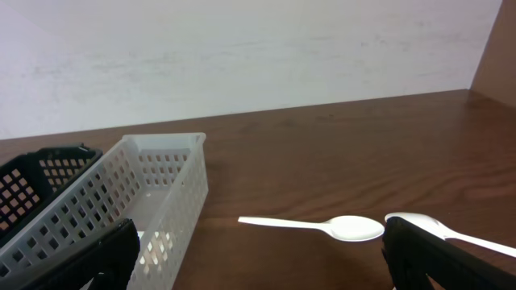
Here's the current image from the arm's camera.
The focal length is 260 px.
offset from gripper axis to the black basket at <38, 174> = left by 29.9 cm, then down by 11.5 cm
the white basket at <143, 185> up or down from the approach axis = down
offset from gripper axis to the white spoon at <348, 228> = right by 10.7 cm, then down by 14.4 cm
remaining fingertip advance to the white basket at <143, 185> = 25.6 cm
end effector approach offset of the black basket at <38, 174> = 23.1 cm
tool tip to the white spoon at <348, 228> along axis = 16.4 cm
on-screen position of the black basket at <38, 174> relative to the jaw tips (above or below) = above
